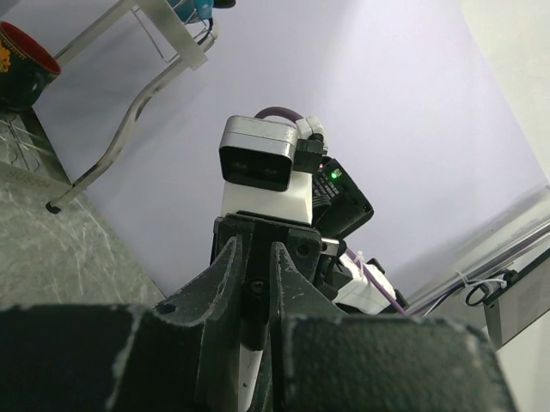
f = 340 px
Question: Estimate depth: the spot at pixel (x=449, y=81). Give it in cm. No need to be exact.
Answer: ~72 centimetres

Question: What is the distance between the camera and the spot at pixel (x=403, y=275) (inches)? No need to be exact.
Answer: ~30 inches

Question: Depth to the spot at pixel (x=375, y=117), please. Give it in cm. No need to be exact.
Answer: ~72 centimetres

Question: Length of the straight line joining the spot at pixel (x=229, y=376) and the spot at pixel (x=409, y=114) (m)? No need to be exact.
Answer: ~0.75 metres

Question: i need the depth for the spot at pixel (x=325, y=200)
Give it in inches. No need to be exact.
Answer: ~11 inches

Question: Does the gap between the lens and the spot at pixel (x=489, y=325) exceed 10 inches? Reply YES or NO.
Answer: YES

